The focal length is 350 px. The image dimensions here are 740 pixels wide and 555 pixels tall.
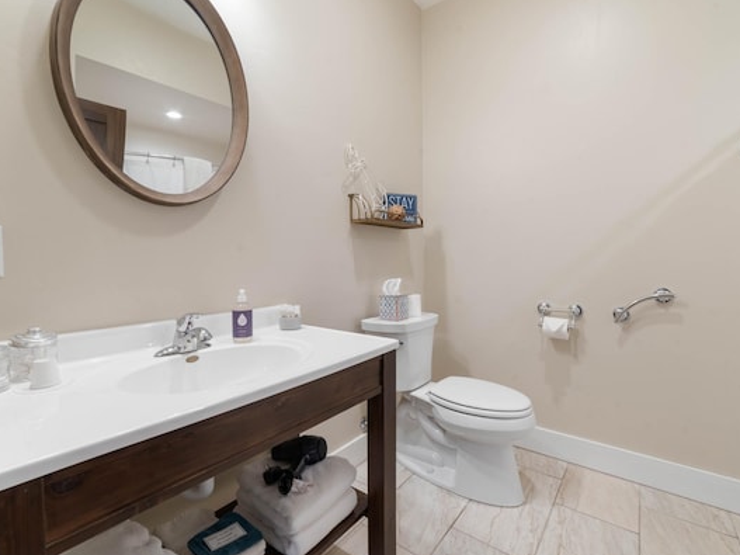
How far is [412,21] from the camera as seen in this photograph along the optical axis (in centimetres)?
210

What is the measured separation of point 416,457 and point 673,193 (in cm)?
171

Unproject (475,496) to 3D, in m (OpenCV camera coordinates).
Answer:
(0.46, 0.95, 1.52)

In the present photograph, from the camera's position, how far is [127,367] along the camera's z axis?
901 millimetres

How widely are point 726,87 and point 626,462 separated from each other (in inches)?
66.6

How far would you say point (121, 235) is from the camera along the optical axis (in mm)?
1020

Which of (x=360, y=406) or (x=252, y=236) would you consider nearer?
(x=252, y=236)

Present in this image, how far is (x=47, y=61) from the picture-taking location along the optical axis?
0.89 m

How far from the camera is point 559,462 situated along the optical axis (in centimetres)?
179

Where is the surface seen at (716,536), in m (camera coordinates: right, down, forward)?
(1.31, 0.97, 1.28)

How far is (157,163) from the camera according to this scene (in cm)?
108

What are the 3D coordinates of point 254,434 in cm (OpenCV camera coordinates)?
(-23, 32, 74)

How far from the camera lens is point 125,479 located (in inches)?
22.7

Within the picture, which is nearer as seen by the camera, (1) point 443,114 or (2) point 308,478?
(2) point 308,478

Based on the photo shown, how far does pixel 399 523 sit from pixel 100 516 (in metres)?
1.18

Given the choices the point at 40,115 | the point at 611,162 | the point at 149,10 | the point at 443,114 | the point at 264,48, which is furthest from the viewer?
the point at 443,114

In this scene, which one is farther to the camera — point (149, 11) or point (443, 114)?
point (443, 114)

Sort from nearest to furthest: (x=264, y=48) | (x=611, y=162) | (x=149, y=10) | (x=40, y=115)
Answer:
1. (x=40, y=115)
2. (x=149, y=10)
3. (x=264, y=48)
4. (x=611, y=162)

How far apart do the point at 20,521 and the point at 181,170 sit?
36.7 inches

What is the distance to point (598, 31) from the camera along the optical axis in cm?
161

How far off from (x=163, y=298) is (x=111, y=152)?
0.43m

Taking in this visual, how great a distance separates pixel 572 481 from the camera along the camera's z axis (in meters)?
1.63

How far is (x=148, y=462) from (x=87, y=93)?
3.05 feet
